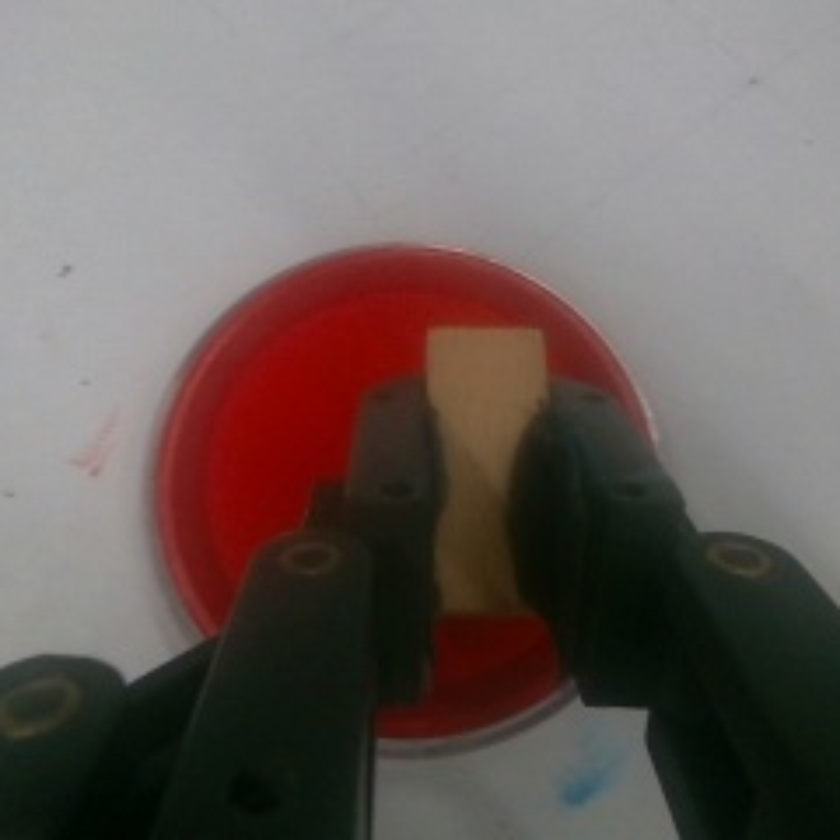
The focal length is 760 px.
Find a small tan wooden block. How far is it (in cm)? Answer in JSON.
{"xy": [484, 362], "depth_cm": 9.7}
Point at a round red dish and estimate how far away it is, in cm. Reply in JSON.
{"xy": [320, 337], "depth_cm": 12.3}
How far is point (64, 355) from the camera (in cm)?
13.5
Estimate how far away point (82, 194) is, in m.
0.14
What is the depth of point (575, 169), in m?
0.15
